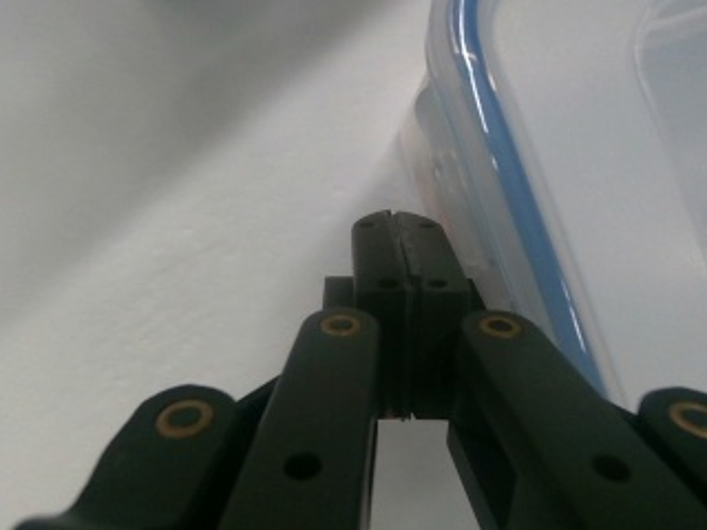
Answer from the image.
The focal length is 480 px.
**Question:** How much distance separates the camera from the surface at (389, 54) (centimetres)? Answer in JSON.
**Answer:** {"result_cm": 13.5}

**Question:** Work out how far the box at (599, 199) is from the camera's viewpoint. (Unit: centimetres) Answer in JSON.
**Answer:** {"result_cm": 13.8}

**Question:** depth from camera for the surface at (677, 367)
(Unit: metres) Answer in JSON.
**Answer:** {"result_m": 0.138}

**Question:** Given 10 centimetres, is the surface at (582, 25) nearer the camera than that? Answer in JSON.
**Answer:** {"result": false}

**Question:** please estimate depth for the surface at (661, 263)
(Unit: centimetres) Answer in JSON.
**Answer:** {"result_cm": 13.9}

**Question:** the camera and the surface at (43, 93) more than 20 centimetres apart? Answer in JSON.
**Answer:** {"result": false}

